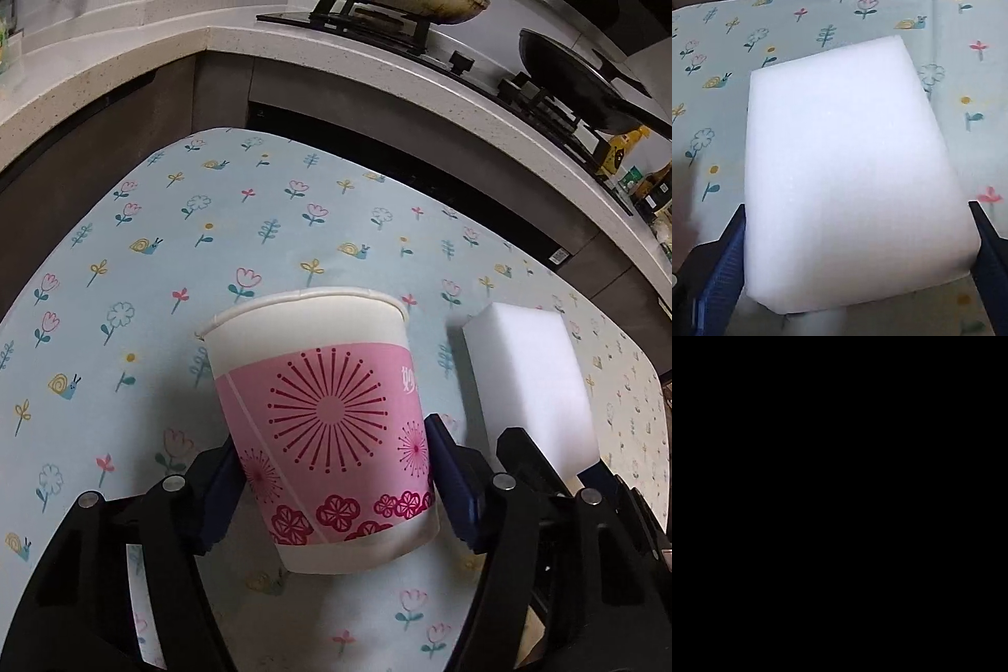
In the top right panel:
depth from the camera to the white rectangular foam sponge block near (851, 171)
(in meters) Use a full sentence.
Relative to the camera, the white rectangular foam sponge block near (851, 171) sits at a depth of 0.108 meters.
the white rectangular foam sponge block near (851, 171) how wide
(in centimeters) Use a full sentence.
A grasp on the white rectangular foam sponge block near (851, 171) requires a jaw opening of about 6.7 centimeters.
